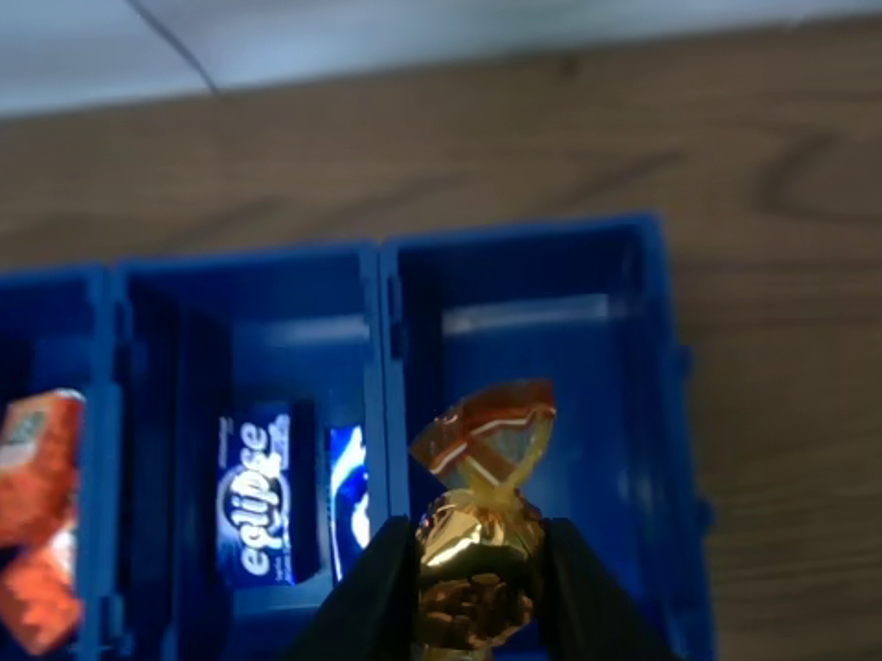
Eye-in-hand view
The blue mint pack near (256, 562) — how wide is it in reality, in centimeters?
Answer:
~3 centimeters
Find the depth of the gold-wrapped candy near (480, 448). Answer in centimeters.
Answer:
~8 centimeters
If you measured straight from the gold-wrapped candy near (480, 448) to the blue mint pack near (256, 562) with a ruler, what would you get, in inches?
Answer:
~8 inches
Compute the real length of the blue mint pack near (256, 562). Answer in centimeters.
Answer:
~7 centimeters
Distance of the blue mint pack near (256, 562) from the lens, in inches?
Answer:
~10 inches
